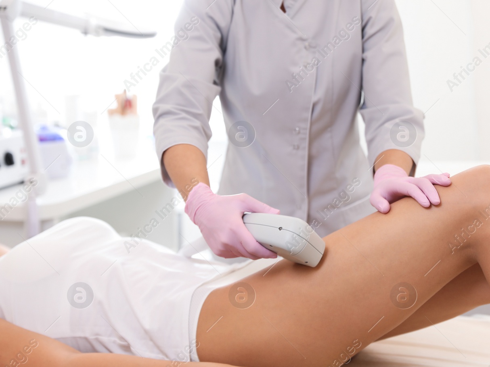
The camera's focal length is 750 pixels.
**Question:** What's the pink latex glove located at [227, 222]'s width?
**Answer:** 9.2 cm.

